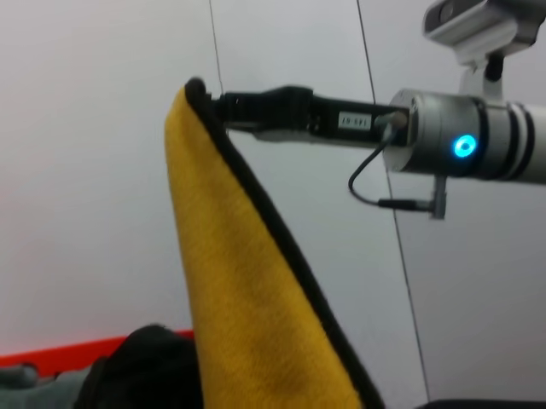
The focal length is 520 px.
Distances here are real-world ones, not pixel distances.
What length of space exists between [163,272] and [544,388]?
1.985ft

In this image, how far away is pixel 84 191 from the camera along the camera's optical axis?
526 millimetres

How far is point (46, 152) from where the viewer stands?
509 mm

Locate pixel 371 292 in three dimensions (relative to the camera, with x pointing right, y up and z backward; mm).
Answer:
(164, -135, -821)

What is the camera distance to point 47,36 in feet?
1.735

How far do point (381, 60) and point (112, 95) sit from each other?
20.59 inches

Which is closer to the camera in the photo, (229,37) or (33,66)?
(33,66)

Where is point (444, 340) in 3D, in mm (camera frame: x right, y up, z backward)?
(290, -219, -859)

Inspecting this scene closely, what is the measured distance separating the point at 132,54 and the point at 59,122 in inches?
4.89

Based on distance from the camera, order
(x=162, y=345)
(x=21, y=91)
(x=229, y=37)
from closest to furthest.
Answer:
(x=162, y=345), (x=21, y=91), (x=229, y=37)

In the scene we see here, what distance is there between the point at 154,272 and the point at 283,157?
269 mm

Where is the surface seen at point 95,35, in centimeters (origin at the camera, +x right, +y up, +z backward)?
(-18.5, 18.5, -56.3)

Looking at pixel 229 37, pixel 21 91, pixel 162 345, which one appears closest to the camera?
pixel 162 345

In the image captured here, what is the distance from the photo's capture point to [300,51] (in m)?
0.796

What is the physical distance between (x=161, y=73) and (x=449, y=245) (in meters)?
0.534

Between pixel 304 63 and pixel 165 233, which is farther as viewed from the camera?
pixel 304 63

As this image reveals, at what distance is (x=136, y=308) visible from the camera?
0.540 meters

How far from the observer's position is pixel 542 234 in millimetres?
789

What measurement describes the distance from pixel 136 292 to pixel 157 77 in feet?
0.816

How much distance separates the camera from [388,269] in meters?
0.859

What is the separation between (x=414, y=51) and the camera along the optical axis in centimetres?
88.6

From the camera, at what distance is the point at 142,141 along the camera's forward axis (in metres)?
0.580

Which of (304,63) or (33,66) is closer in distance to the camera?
(33,66)
